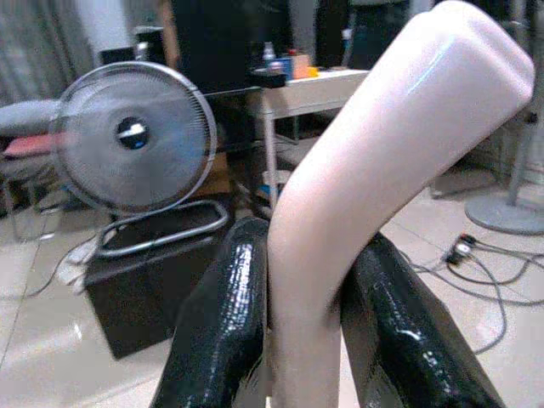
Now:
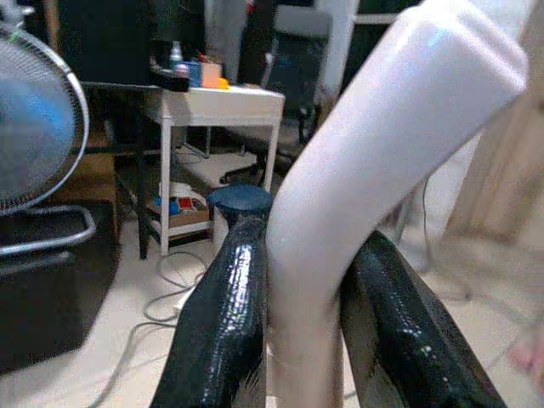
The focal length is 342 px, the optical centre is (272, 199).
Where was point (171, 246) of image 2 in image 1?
hidden
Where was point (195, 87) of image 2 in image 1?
[288, 81]
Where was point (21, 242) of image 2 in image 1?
[176, 232]
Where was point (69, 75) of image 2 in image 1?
[195, 92]
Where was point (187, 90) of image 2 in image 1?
[283, 85]
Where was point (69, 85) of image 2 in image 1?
[195, 100]
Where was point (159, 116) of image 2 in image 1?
[260, 113]
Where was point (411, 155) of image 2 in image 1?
moved
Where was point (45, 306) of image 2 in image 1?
[199, 281]
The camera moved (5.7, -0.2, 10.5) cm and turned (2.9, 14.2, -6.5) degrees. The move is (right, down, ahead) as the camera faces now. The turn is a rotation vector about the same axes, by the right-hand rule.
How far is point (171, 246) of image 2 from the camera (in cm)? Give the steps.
Match in image 1: hidden, so can't triangulate
Depth ≈ 140.4 cm
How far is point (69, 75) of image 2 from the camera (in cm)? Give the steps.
Match in image 1: (195, 92)
Lens distortion: small
Without the rotation = (195, 92) rotated by (-2.9, -14.2, 6.5) degrees = (114, 89)
Disparity in x = 114 − 69 = 45 px
Pixels from centre = 114 − 272 = -158 px
Depth = (focal length × move right − pixels from centre × move ahead) ÷ disparity = (342 × 5.7 − (-158) × 10.5) ÷ 45 = (1949.4 − (-1659)) ÷ 45 = 3608.4 ÷ 45 = 80.2 cm
